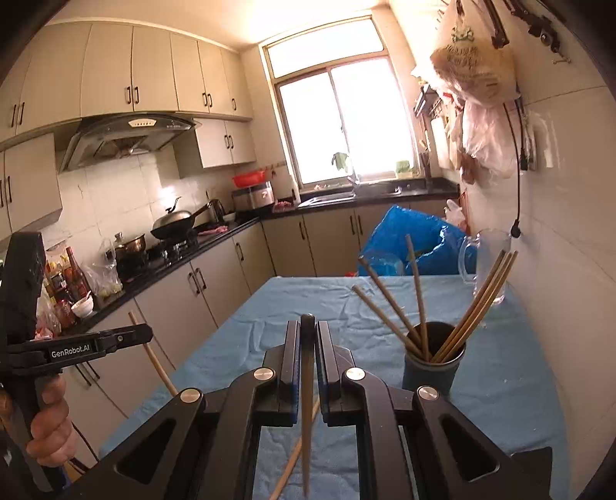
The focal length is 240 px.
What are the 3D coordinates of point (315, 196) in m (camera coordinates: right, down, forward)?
(0.110, -0.627, 2.045)

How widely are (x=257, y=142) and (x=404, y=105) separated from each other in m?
1.414

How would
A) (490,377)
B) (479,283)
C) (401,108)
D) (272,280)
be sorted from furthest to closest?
(401,108) > (272,280) > (479,283) > (490,377)

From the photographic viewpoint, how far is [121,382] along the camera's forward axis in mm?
713

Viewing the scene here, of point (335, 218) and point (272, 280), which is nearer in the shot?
point (272, 280)

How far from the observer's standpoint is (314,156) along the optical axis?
2063 millimetres

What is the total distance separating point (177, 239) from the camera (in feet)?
4.373

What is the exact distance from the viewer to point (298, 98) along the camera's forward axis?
184.0 cm

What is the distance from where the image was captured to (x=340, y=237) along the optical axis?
160.5cm

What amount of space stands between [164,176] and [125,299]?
3.795ft

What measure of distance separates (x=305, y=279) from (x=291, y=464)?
1.771ft

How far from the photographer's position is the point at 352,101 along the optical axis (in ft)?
5.508

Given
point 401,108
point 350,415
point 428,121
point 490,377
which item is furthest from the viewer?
point 401,108

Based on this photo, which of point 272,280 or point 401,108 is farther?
point 401,108

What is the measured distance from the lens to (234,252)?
1505 mm

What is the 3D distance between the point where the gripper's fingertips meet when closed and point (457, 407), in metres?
0.283

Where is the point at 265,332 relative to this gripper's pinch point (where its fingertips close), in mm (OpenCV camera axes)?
(-84, 110, 378)

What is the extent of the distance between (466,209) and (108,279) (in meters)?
1.844

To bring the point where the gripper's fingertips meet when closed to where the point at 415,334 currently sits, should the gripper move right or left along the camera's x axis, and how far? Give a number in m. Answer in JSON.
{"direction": "right", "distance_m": 0.142}

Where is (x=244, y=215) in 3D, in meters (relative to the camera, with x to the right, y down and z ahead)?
(-0.471, -0.411, 1.835)

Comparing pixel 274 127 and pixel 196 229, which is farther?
pixel 274 127

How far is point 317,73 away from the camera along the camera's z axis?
164.7 cm

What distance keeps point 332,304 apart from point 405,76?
2009 mm

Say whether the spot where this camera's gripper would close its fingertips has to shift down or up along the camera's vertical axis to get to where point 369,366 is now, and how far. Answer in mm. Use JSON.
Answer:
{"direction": "down", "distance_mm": 129}

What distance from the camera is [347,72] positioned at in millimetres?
1559

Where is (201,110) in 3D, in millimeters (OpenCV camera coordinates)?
(-756, -1161, 1348)

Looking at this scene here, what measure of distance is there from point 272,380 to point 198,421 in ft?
0.093
